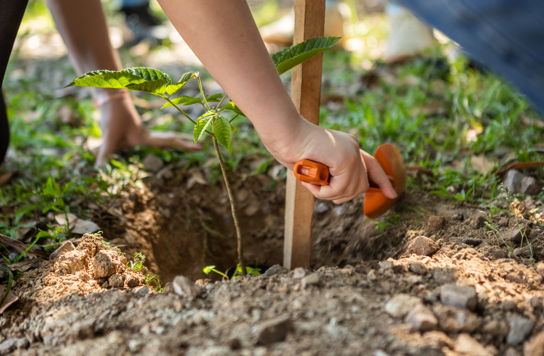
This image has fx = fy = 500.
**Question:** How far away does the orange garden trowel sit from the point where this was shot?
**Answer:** about 562 millimetres

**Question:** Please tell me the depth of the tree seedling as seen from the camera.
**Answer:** about 463 millimetres

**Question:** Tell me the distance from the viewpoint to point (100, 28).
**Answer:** about 726 millimetres

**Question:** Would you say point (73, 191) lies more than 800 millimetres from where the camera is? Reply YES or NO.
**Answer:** NO

